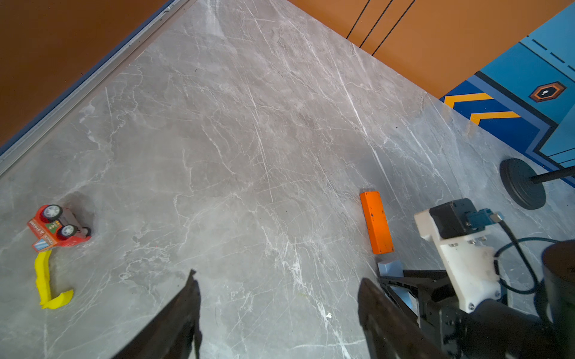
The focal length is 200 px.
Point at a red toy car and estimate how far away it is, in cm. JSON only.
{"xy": [54, 226], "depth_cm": 19.2}
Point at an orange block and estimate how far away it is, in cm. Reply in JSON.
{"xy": [378, 228], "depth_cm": 30.9}
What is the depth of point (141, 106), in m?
0.283
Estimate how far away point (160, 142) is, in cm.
27.4
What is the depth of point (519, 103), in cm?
45.1
